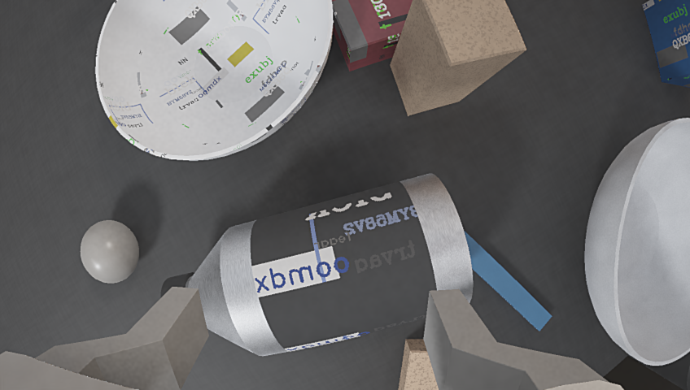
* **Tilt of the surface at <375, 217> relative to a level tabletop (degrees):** 41
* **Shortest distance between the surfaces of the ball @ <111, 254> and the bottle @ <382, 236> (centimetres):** 3.1
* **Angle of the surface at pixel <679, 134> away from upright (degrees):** 15
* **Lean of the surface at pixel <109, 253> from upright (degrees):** 51
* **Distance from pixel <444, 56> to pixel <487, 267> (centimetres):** 12.6
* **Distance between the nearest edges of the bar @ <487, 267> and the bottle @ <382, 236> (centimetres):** 0.6
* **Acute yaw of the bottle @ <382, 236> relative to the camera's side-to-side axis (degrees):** 15
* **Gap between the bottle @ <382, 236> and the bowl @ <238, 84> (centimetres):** 3.2
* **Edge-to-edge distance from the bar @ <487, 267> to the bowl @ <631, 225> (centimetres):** 2.9
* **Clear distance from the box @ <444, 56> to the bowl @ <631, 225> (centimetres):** 8.1
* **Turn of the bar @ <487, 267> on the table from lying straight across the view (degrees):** 41
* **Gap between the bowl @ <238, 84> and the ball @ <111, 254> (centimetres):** 5.6
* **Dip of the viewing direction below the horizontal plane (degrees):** 89
